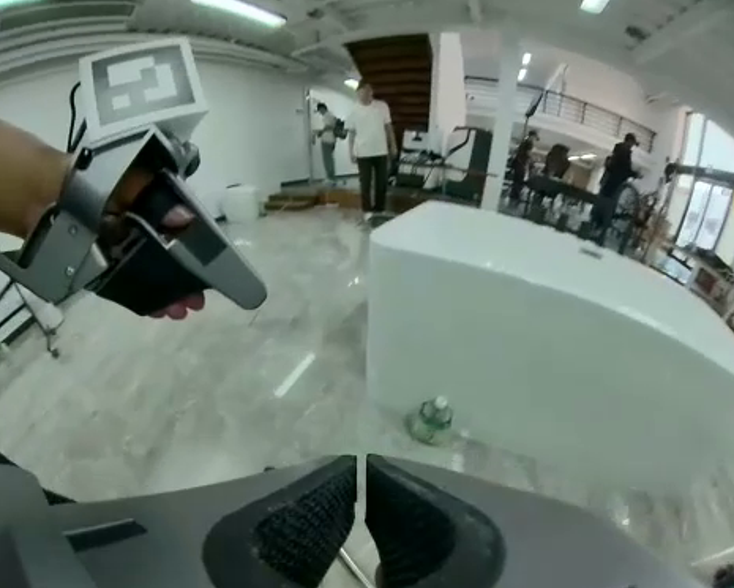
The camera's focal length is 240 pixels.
Looking at the surface at <360, 128> and the surface at <215, 332>, what sits nearer the lens is the surface at <215, 332>.
Checking the surface at <161, 340> against the surface at <242, 171>, the farther from the camera turns out to be the surface at <242, 171>.
Measured in 3D, the distance from the surface at <161, 340> to the surface at <360, 427> is 1221 mm.
The camera sees the surface at <310, 271> at a depth of 1820 mm.
The distance from the camera to the surface at <198, 418> is 703 mm.
The camera depth at the surface at <360, 427> is 728 mm.
The distance of the surface at <198, 418> from the surface at <360, 128> is about 3068 mm.
The surface at <242, 171> and the surface at <310, 271> are 3143 mm apart.
